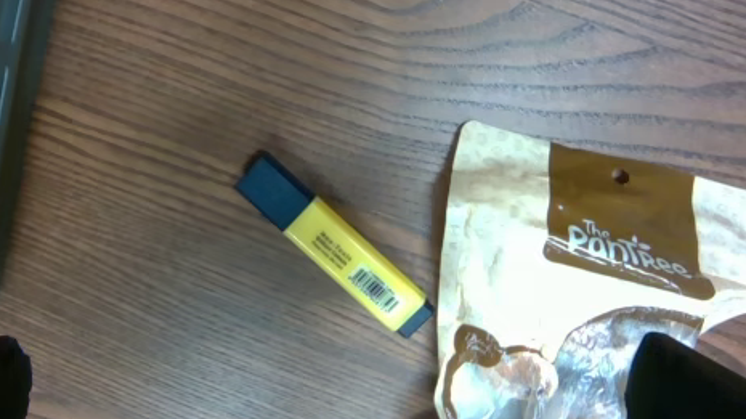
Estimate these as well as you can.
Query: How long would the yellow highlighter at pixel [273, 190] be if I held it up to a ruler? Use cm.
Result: about 11.4 centimeters
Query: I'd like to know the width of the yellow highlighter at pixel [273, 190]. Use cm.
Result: about 2.4 centimeters
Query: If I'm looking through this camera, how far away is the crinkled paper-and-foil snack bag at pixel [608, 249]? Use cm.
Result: about 22.4 centimeters
